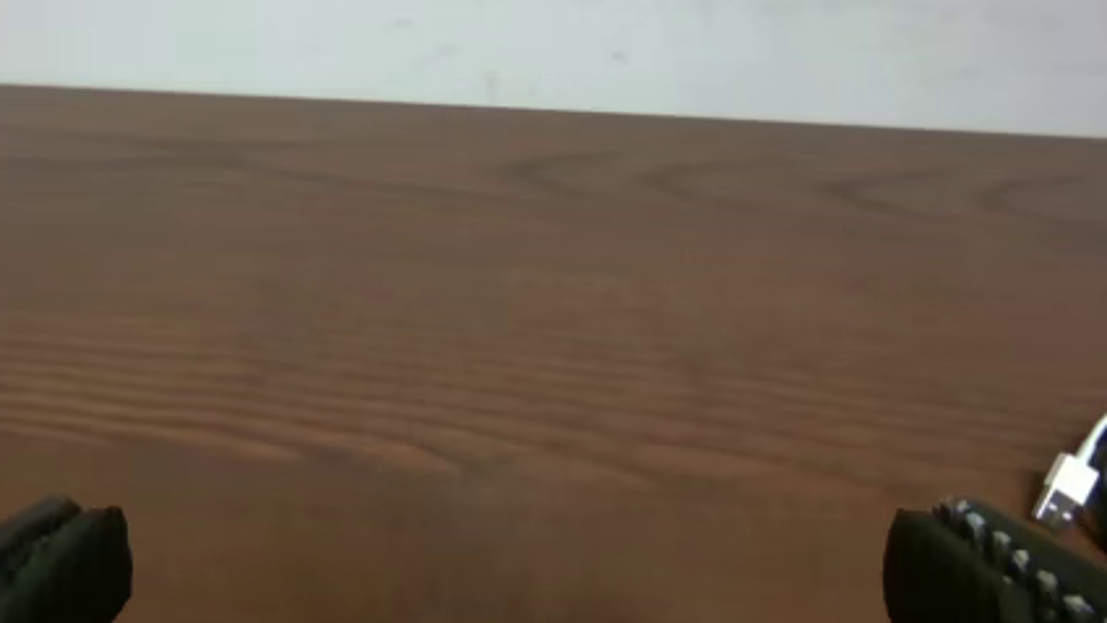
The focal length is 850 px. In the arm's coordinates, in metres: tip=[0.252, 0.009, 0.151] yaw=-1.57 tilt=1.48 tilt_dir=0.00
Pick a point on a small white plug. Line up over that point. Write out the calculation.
Small white plug: pixel (1071, 480)
Where the gripper would land: below the picture
Error right in the picture ≈ 0.204 m
Error up in the picture ≈ 0.149 m
Picture right, in the arm's axes = (cos(yaw), sin(yaw)) = (cos(-1.57), sin(-1.57)) = (0.001, -1.000)
Picture up, in the arm's axes = (-sin(yaw), cos(yaw)) = (1.000, 0.001)
Move = error right × picture right + error up × picture up = 0.204 × (0.001, -1.000) + 0.149 × (1.000, 0.001) = (0.149, -0.204) m
New position = tip + move = (0.252, 0.009) + (0.149, -0.204) = (0.401, -0.195) m
Length of the move = √(0.149² + (-0.204)²) = 0.253 m
Already lined up (within 0.02 m)? 0.253 ≥ 0.02, so no
